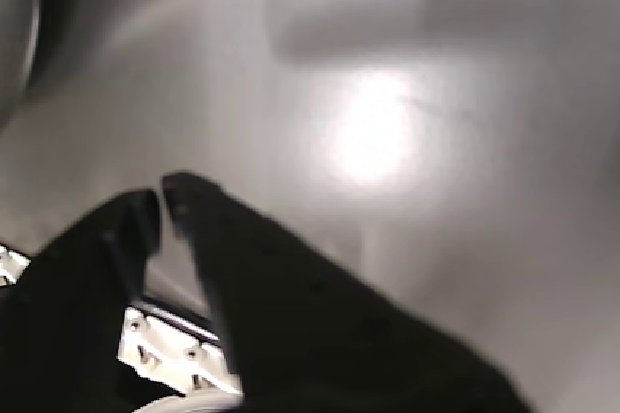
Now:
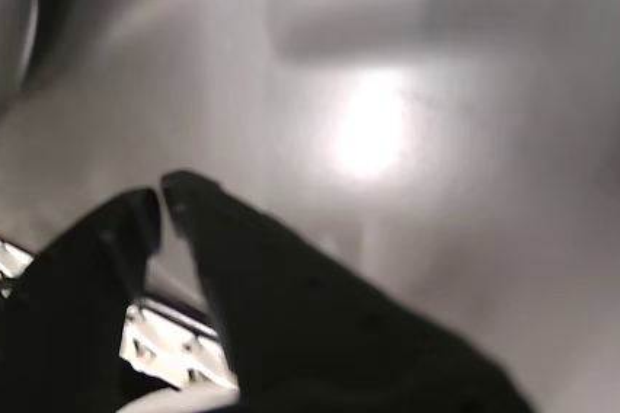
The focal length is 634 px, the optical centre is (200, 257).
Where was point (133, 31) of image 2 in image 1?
[134, 38]
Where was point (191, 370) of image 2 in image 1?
[195, 376]
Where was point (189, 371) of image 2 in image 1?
[194, 377]
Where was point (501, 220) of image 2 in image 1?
[501, 224]
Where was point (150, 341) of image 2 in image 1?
[155, 347]
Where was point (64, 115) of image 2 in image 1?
[67, 122]
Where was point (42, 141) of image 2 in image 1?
[45, 148]
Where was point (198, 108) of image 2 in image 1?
[199, 114]
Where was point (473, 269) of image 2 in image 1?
[474, 274]
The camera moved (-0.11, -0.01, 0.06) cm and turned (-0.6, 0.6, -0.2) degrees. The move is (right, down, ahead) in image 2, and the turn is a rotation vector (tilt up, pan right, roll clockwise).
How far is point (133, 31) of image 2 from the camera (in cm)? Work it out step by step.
In image 1: (134, 38)
Lens distortion: too large to triangulate
Depth: about 14.6 cm
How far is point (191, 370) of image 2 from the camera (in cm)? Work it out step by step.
In image 1: (195, 376)
Lens distortion: small
Without the rotation = (195, 376) rotated by (0.6, -0.6, 0.2) degrees = (188, 369)
Parallax in x = 188 - 191 = -3 px, too small to triangulate
Depth: about 22.8 cm
